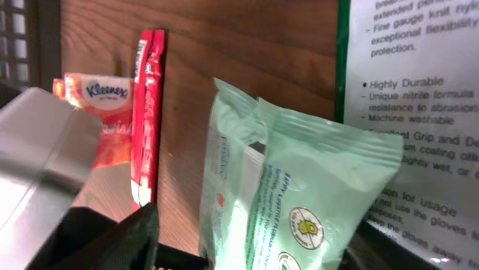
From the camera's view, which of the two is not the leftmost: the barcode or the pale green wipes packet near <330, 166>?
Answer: the pale green wipes packet
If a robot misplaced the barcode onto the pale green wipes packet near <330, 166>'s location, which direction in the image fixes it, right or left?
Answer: left
